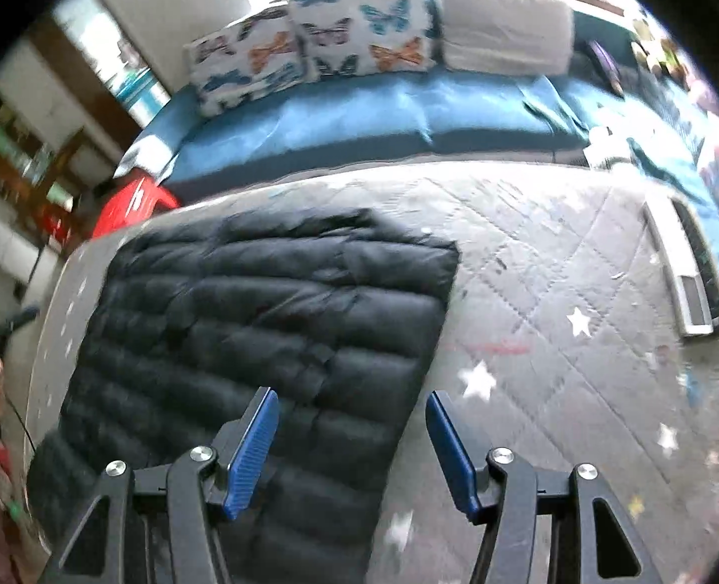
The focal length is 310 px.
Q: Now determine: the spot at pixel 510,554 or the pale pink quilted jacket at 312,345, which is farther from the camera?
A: No pale pink quilted jacket in view, so I can't say.
